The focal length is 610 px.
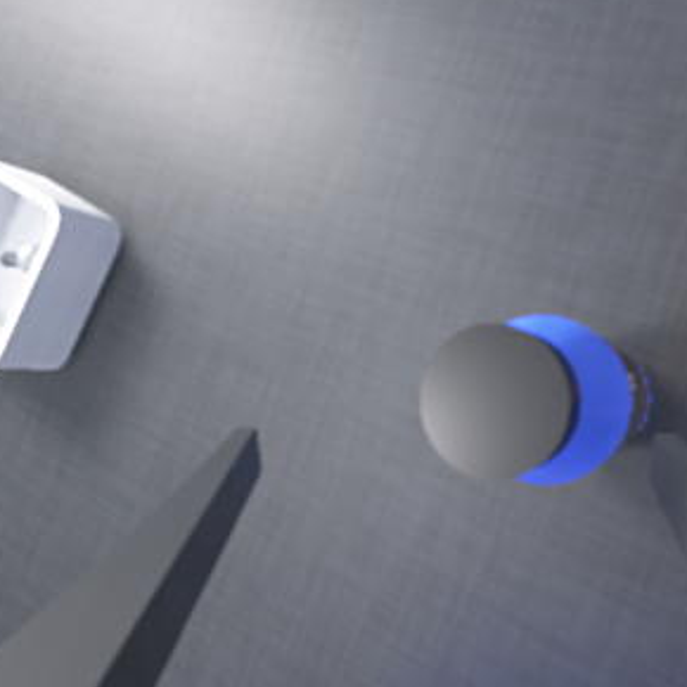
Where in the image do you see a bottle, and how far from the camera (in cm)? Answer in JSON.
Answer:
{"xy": [531, 401], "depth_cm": 11.1}

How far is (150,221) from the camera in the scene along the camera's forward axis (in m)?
0.366

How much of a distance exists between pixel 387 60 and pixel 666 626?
27.5cm

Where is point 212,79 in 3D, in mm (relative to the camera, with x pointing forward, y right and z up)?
(352, -71, 148)

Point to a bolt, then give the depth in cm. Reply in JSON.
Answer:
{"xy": [20, 259], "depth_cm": 38.2}

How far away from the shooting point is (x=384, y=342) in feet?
0.928

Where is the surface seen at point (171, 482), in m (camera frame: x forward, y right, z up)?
(0.340, -0.085, -0.070)

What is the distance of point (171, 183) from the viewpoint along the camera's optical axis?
0.360m

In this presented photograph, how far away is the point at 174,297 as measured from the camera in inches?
13.83

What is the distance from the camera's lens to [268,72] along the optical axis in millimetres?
332

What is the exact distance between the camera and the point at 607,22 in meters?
0.239

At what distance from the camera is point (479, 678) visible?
0.249 m

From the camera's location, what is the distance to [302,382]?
0.999 feet
